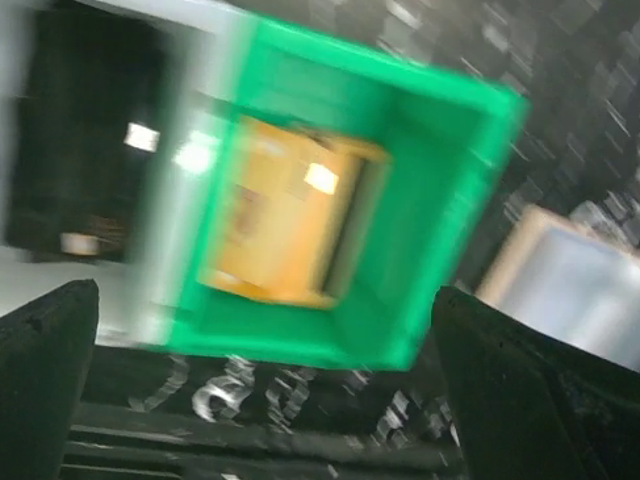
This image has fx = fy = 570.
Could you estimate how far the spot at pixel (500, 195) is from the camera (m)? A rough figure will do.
0.36 m

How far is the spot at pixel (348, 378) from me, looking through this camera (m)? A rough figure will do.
0.39 m

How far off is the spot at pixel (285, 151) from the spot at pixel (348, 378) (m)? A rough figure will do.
0.18 m

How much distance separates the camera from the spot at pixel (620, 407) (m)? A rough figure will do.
0.08 m

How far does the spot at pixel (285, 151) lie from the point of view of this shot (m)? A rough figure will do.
0.29 m

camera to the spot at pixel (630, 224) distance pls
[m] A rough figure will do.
0.40 m

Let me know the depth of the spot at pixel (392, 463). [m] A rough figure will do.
0.45 m

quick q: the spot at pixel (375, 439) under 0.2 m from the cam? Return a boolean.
false

